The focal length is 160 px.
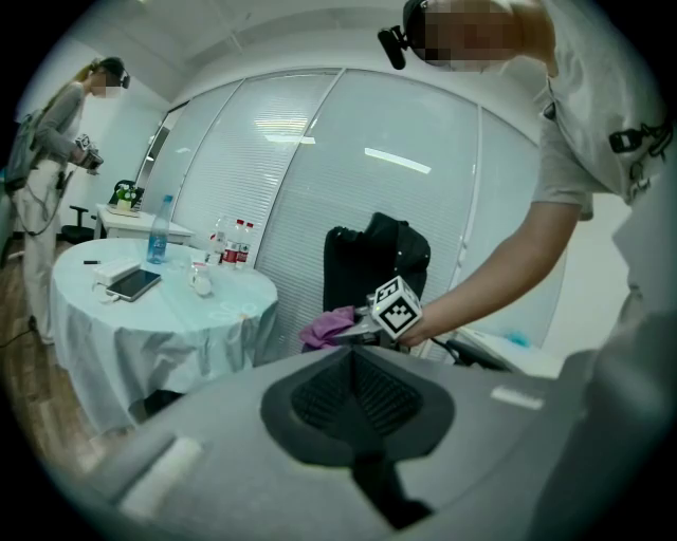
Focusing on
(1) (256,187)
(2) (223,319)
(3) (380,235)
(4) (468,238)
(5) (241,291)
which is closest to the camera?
(2) (223,319)

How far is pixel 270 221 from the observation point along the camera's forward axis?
0.884 metres

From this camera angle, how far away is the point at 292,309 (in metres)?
0.892

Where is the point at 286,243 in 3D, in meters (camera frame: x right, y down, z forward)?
(-0.331, -0.148, 0.879)

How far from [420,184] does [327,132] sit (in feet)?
2.180

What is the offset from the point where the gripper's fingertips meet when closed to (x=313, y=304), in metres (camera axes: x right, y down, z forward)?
(-0.178, 0.149, 0.768)

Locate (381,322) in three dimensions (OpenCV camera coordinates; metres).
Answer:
(0.065, 0.093, 0.262)

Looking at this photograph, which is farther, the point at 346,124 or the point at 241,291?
the point at 346,124

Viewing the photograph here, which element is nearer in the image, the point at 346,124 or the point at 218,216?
the point at 346,124

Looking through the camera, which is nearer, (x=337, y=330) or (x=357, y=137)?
(x=337, y=330)

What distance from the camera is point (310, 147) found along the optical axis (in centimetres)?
84.1

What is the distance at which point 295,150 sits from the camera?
0.851 meters

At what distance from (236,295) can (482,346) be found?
39.35 inches

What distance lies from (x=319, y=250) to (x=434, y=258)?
629 mm

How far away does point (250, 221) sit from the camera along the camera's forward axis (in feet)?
2.942

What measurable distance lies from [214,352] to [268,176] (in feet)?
3.320

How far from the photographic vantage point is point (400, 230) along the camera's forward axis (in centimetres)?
61.7

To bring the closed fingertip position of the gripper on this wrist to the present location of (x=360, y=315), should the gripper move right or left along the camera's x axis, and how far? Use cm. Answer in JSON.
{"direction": "right", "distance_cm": 2.8}

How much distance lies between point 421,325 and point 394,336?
0.055m

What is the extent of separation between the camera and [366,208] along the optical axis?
825mm

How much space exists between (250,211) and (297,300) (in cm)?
63.9

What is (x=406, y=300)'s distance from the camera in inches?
10.04

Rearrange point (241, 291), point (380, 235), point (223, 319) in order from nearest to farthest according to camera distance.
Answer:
1. point (223, 319)
2. point (241, 291)
3. point (380, 235)

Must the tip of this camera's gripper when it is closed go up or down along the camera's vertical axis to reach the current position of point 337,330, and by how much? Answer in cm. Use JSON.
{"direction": "down", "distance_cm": 7.0}

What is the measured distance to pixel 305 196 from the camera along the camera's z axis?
0.857 metres

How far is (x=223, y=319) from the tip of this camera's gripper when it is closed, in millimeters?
337

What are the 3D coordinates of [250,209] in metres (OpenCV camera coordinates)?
(-0.596, -0.380, 0.896)
